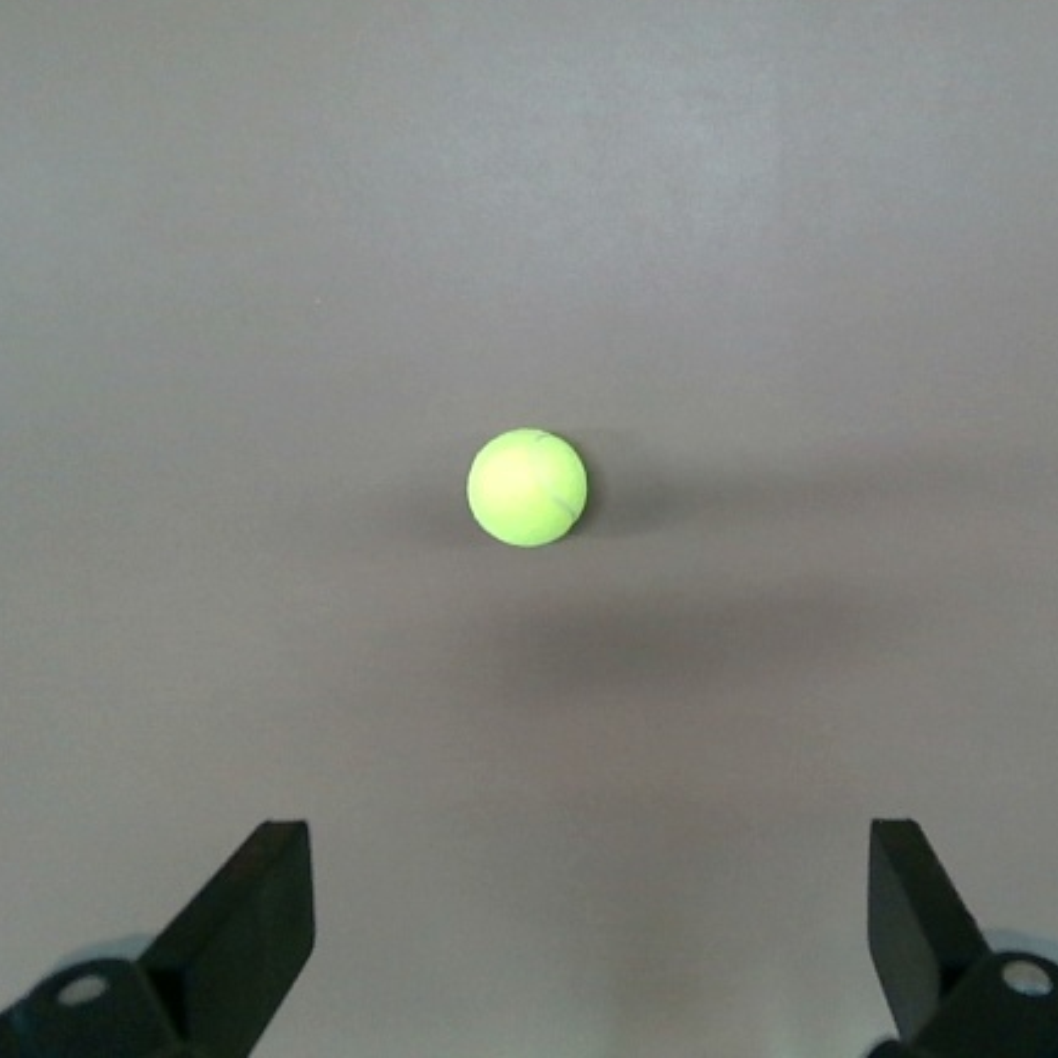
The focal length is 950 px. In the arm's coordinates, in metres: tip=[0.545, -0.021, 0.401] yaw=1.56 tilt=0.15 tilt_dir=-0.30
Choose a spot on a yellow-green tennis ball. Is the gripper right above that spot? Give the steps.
Yellow-green tennis ball: pixel (529, 472)
Where the gripper would land: (663, 434)
Error right in the image ≈ -0.070 m
Error up in the image ≈ -0.012 m
Image right, in the arm's axes = (cos(yaw), sin(yaw)) = (cos(1.56), sin(1.56)) = (0.011, 1.000)
Image up, in the arm's axes = (-sin(yaw), cos(yaw)) = (-1.000, 0.011)
Move = error right × image right + error up × image up = -0.070 × (0.011, 1.000) + (-0.012) × (-1.000, 0.011) = (0.011, -0.070) m
Target = tip + move = (0.545, -0.021) + (0.011, -0.070) = (0.556, -0.091) m
Distance to move = √(0.011² + (-0.070)²) = 0.071 m
Lined up (within 0.02 m)? 0.071 ≥ 0.02, so no
